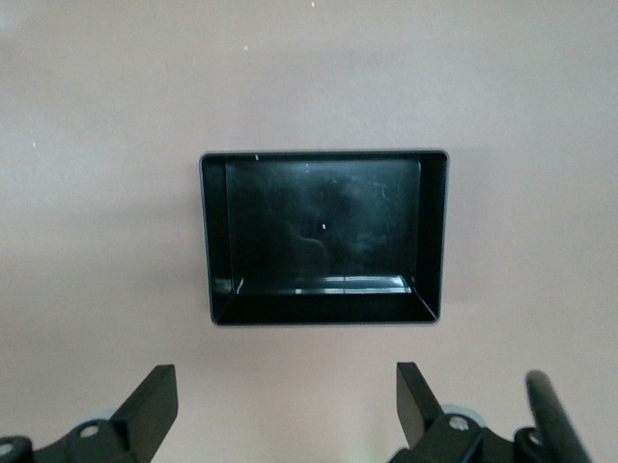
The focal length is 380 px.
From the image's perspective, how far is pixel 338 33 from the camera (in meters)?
0.543

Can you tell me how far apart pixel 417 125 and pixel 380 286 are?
0.261 meters

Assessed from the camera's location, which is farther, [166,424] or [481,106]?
[481,106]

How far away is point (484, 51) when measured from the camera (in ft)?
1.781

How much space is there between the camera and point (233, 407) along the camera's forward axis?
671 mm

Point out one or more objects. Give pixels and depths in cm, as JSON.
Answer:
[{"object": "black box", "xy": [323, 227], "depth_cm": 60.1}]

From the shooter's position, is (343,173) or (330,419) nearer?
(343,173)

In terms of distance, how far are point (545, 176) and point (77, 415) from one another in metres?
0.907

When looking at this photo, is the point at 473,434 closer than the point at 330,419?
Yes

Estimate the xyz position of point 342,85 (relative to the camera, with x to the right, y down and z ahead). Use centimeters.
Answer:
(4.6, -22.1, 55.8)

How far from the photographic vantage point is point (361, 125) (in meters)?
0.570

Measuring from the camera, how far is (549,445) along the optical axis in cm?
9.3

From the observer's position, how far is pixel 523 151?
0.571 meters

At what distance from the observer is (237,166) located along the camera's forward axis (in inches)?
22.93

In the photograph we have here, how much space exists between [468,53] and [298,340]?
52.5 centimetres

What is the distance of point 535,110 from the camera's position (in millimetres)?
558

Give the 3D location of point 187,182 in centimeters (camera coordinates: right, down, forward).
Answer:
(-19.7, -8.0, 59.3)

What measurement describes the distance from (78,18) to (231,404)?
2.195 feet
